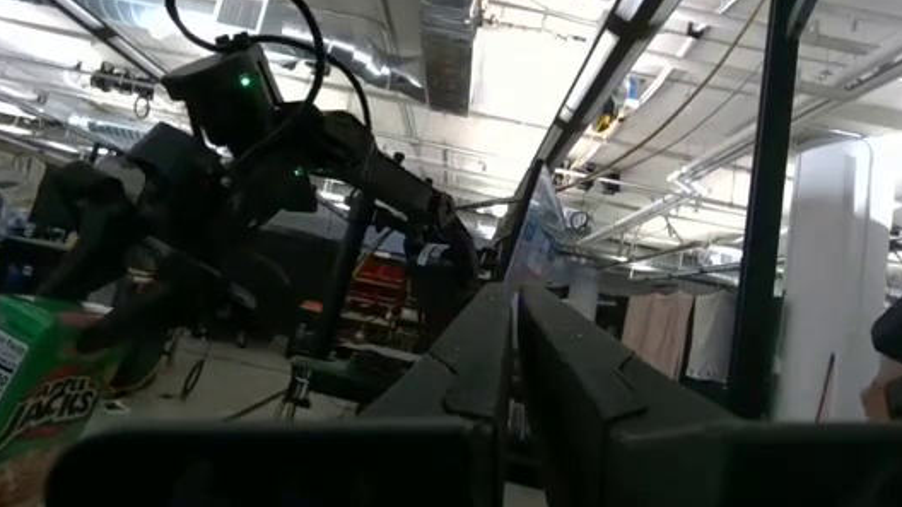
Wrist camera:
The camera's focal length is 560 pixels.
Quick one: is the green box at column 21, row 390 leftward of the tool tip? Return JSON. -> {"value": true}
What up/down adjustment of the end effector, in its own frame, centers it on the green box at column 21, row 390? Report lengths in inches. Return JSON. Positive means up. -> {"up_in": -5.4}
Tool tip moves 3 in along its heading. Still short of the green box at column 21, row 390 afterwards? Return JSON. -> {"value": true}
